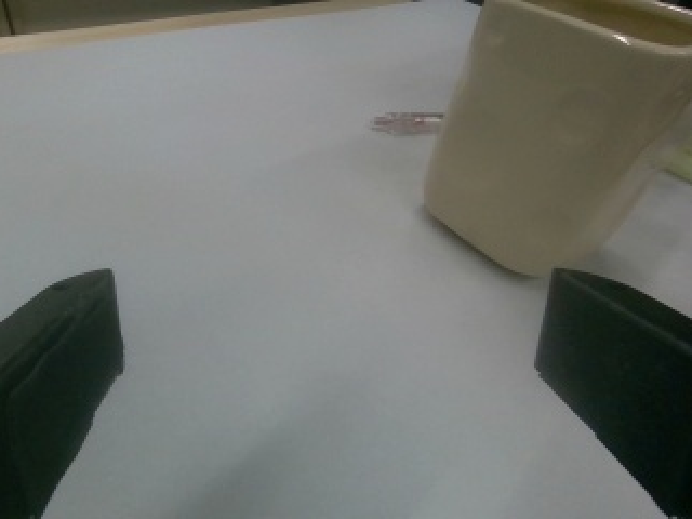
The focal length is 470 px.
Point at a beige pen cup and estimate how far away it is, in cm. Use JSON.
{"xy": [597, 74], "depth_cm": 16.0}
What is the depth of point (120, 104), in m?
0.316
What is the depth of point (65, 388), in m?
0.073
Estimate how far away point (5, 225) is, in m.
0.217
